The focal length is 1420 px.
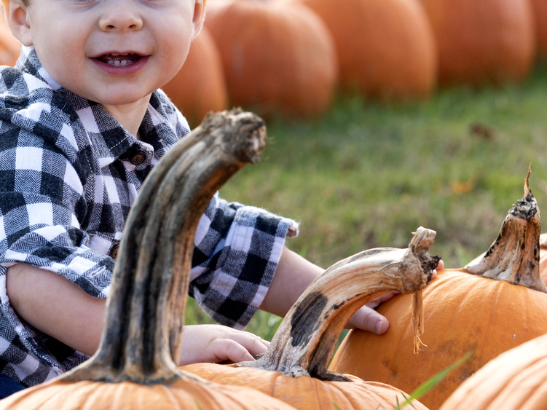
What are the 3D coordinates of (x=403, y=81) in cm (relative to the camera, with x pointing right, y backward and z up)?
(52, -566, 49)

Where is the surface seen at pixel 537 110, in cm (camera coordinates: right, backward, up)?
(102, -554, 37)

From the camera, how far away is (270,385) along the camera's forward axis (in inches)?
79.6

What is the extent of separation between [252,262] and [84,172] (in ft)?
1.29

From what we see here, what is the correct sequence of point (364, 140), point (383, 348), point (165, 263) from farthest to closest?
point (364, 140), point (383, 348), point (165, 263)

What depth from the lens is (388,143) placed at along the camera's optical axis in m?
5.04

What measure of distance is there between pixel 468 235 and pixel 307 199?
57cm

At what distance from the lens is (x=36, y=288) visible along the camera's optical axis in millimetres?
2141

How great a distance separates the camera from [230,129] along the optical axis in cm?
159

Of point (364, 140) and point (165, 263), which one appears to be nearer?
point (165, 263)

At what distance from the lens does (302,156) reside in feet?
16.1

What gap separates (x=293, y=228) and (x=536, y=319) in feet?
1.69

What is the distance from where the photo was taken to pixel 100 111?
7.72 feet

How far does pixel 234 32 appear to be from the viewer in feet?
17.4

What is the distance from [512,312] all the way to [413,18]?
356 centimetres

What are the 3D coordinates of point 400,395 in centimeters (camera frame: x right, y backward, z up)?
(18, -209, -28)

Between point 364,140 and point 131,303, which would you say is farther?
point 364,140

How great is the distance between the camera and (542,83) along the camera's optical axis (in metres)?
6.06

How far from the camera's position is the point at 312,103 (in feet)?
17.6

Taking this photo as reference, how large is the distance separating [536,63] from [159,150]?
4.13 meters

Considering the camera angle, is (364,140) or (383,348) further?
(364,140)

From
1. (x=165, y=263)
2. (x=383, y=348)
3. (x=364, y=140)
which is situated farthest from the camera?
(x=364, y=140)

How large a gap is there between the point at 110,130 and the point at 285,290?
0.47 m
